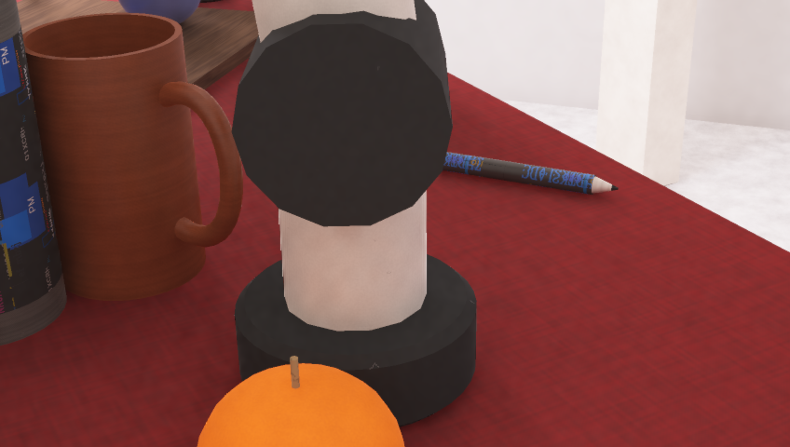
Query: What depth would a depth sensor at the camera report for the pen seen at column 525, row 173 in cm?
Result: Approx. 61.8 cm
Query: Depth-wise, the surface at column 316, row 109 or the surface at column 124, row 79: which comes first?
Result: The surface at column 316, row 109
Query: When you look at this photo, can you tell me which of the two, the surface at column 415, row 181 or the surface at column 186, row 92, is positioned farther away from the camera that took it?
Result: The surface at column 186, row 92
